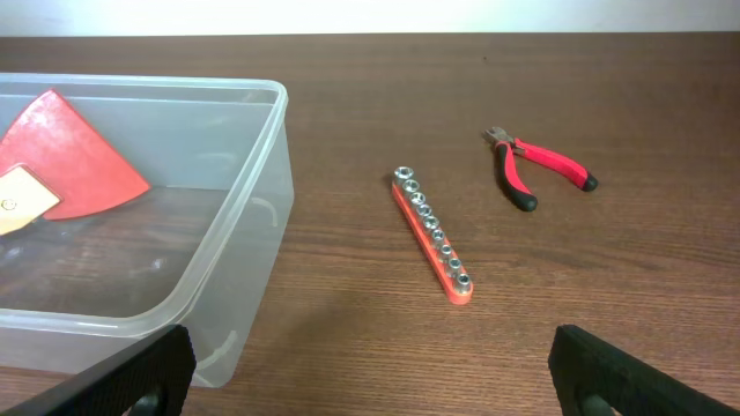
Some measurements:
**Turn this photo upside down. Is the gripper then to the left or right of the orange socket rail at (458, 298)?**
Right.

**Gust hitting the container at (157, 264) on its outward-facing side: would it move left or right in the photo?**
Right.

